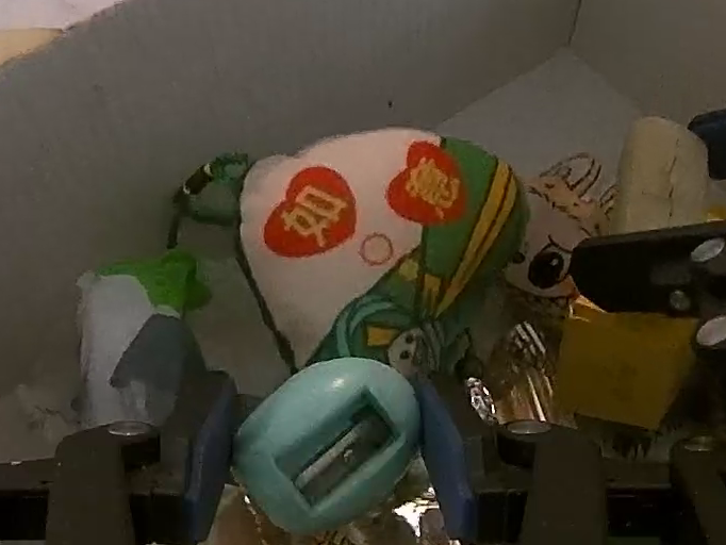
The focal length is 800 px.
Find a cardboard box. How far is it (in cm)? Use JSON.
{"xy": [230, 46], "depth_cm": 19.8}
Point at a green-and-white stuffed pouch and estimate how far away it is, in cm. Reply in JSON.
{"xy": [390, 237], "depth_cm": 17.9}
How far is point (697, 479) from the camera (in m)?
0.09
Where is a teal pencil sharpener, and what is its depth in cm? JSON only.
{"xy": [328, 442], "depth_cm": 14.2}
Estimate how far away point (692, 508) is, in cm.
8.0
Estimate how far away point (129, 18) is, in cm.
17.2
